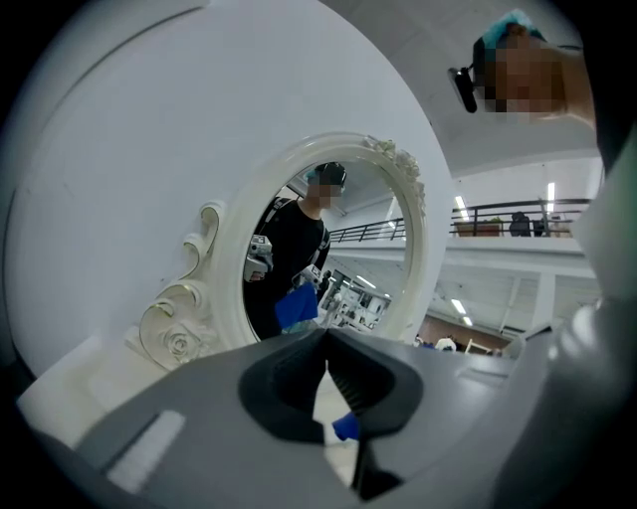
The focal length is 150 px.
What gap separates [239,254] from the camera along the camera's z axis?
20.9 centimetres

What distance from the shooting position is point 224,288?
20.1 centimetres

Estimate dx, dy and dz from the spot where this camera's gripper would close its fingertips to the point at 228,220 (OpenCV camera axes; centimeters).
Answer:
(-14.5, -10.6, 8.9)

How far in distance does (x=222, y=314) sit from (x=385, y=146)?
0.504m

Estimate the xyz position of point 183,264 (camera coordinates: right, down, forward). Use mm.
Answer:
(-214, 15, 185)

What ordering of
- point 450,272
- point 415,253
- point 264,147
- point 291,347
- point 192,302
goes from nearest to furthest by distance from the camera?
point 291,347, point 192,302, point 264,147, point 415,253, point 450,272

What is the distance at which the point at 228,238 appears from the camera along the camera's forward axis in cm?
20.0

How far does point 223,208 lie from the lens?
19.9 cm

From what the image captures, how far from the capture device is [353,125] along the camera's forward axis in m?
0.310

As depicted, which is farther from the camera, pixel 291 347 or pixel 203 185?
pixel 203 185

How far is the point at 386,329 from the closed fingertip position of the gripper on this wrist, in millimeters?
383

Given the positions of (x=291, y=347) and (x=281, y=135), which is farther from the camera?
(x=281, y=135)

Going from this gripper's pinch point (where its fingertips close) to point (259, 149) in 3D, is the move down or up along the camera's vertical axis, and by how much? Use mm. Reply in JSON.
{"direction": "up", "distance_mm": 243}

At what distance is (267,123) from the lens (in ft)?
0.738

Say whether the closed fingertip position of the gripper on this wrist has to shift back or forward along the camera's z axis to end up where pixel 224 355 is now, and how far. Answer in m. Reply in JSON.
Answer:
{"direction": "back", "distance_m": 0.047}

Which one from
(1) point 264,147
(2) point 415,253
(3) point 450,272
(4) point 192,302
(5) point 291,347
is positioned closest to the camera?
(5) point 291,347

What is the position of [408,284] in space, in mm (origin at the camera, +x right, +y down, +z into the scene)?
(273, 92, 427)

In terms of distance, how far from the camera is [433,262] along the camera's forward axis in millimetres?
530

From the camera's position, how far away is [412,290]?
1.354ft

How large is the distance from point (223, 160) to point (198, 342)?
0.309 meters

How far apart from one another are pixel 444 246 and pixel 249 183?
0.806 metres

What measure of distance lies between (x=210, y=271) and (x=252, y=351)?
0.182m

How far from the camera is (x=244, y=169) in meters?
0.218

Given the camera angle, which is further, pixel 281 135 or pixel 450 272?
pixel 450 272

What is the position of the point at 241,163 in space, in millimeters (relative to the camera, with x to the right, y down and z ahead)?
(-136, -158, 215)

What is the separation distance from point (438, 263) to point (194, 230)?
2.680 ft

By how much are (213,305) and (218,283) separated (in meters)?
0.036
